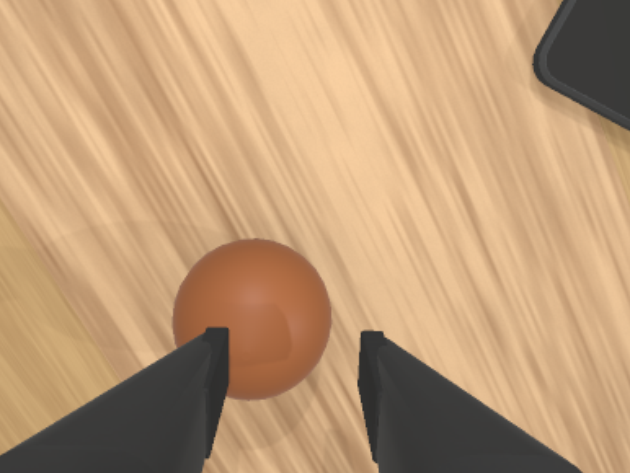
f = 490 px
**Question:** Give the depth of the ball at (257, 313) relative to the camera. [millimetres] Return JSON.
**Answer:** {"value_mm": 150}

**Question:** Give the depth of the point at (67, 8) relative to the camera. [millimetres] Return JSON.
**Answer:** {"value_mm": 173}

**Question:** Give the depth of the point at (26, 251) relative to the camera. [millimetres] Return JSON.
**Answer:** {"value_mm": 197}

